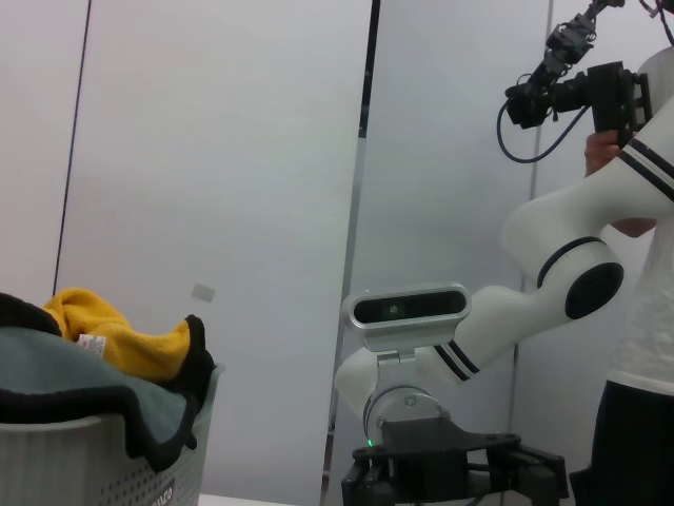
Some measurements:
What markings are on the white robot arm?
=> The white arm has black stripes around it.
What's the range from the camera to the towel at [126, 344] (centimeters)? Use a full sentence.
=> As far as I can tell, the towel at [126, 344] is 53.5 cm from the camera.
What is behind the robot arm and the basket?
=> Plain whitish wall panels
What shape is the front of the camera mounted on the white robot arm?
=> It is a wide, rounded bar shape.
